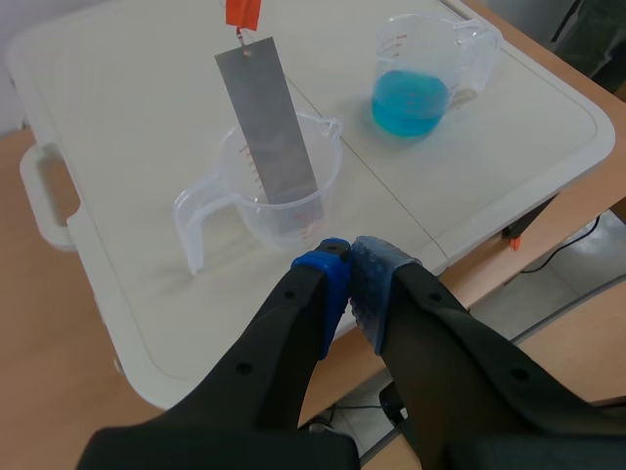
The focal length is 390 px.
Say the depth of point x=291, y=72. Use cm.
44.8 cm
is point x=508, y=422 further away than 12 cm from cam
No
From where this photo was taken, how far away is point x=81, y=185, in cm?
36.4 cm
